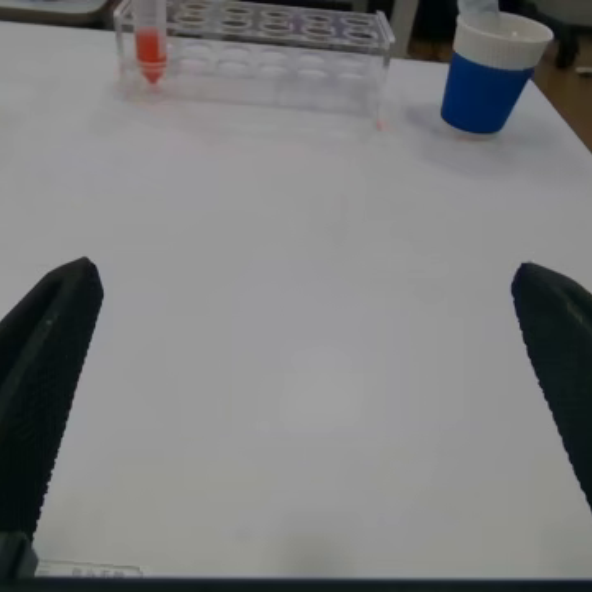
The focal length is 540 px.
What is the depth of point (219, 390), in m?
0.27
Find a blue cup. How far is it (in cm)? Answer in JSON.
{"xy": [499, 40], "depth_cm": 41.9}
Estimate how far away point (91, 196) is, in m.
0.38
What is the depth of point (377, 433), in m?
0.26
